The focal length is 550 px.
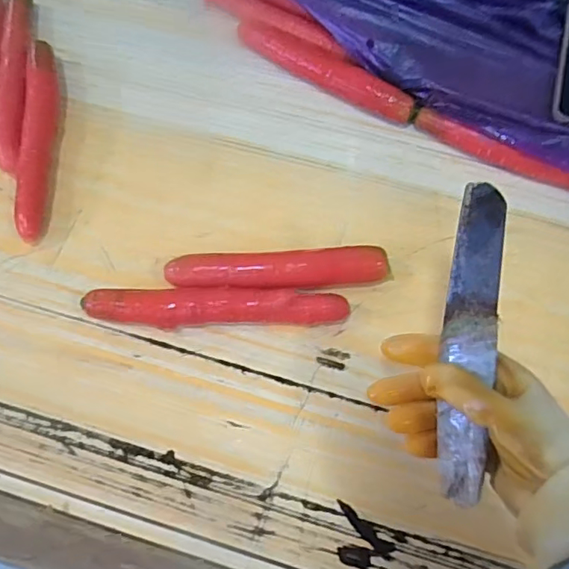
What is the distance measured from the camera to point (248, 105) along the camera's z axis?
643mm

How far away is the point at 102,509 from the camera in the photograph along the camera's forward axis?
0.452m

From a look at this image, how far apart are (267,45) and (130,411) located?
0.448m

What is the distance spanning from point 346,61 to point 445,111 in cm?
12.5

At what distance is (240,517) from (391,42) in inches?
20.01

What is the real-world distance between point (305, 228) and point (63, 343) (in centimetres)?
26.4

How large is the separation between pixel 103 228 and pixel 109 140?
0.382 ft

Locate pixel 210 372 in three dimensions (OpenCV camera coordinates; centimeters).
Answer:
(-6.9, 8.2, 50.5)

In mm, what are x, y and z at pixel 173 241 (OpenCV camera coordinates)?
(-116, -45, 569)

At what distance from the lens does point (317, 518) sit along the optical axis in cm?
45.0

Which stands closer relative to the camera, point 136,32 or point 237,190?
point 237,190

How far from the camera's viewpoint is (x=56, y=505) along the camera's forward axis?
448mm

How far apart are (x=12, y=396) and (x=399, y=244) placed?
0.394 metres

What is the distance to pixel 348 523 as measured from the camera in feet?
1.475

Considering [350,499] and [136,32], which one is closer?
[350,499]

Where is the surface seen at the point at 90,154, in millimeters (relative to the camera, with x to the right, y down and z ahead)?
(-217, -145, 611)

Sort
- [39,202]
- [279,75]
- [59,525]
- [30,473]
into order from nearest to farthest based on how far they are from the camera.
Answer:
[59,525]
[30,473]
[39,202]
[279,75]

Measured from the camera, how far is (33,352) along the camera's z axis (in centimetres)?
51.2

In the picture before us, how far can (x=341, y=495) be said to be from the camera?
45.9cm

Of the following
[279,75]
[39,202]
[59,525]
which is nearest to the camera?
[59,525]

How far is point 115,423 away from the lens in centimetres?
48.7

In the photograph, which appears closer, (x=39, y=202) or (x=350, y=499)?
(x=350, y=499)

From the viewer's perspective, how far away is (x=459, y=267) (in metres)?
0.389
